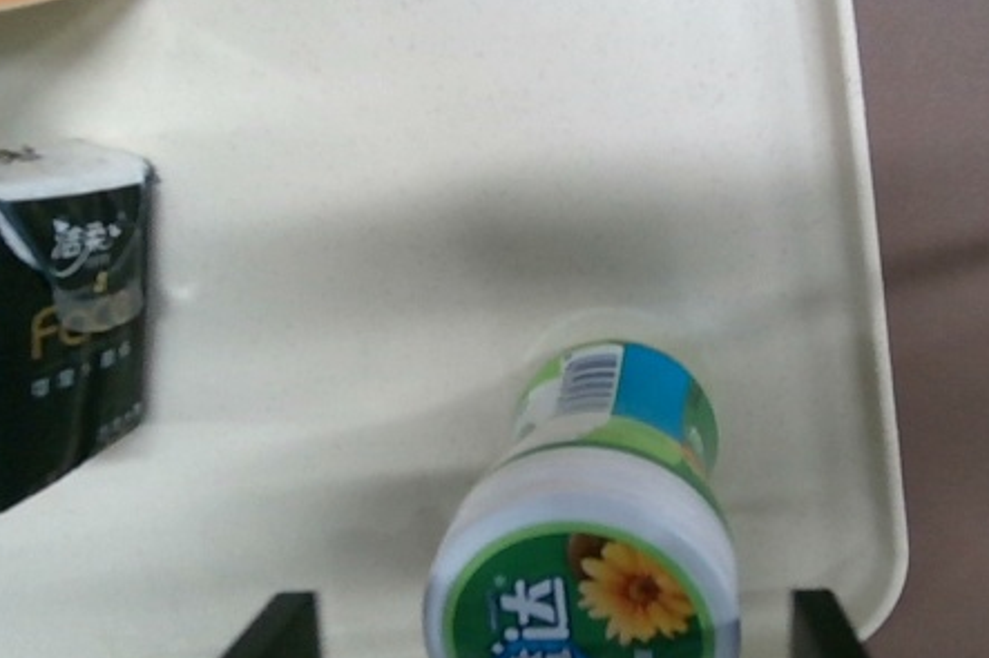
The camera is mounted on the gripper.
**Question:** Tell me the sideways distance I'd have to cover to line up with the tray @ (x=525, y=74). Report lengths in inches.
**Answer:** 0.5in left.

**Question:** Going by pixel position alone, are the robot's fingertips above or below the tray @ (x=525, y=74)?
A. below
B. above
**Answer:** A.

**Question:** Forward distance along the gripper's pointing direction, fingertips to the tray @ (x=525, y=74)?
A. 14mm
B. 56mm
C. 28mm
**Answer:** B.

